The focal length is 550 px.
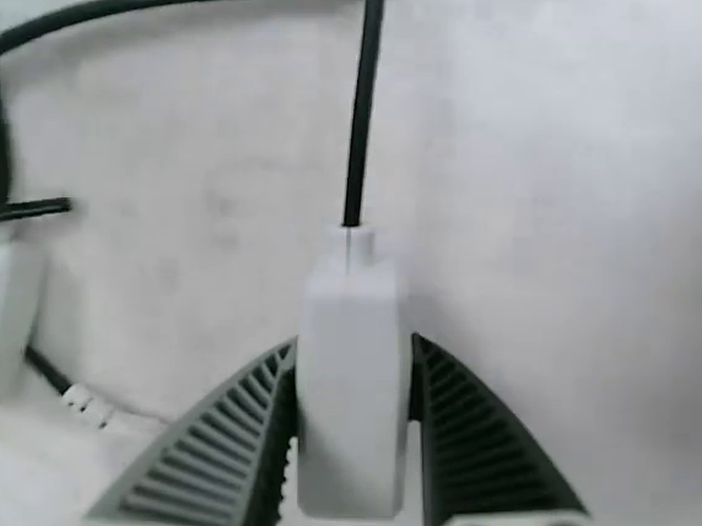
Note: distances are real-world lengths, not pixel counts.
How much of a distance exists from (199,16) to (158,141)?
32 millimetres

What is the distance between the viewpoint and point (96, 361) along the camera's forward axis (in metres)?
0.166

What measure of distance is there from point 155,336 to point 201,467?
8.1cm

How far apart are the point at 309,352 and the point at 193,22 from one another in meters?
0.083

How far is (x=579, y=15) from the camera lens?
0.120 meters

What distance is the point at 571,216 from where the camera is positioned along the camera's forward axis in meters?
0.134

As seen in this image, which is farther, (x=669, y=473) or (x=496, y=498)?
(x=669, y=473)

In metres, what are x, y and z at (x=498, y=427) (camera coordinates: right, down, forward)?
(0.026, 0.029, 0.098)

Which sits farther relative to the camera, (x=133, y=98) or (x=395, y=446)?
(x=133, y=98)

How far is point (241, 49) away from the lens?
0.432 feet

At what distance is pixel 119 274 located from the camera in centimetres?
15.6

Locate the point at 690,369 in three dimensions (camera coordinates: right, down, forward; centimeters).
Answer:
(8.6, 2.7, 14.1)

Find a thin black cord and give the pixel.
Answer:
(361, 109)

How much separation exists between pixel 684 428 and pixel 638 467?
0.64 inches

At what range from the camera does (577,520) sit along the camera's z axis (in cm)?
7.6

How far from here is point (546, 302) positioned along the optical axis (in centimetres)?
14.1

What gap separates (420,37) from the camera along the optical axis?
0.125m

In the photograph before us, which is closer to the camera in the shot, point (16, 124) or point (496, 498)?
point (496, 498)
